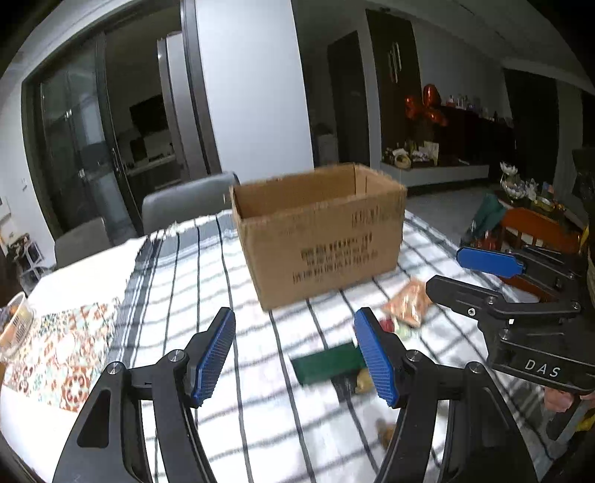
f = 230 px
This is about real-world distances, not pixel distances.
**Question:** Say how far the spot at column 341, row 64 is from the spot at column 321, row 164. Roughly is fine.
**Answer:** 1.6 m

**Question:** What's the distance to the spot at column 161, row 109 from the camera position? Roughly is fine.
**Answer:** 2.4 m

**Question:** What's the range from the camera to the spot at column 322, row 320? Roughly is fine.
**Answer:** 0.3 m

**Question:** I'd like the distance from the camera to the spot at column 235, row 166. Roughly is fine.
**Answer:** 1.3 m

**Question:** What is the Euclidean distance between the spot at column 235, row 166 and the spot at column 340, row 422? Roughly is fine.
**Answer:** 1.4 m

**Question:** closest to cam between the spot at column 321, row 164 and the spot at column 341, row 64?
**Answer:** the spot at column 341, row 64

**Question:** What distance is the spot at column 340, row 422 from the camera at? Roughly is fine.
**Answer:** 0.2 m

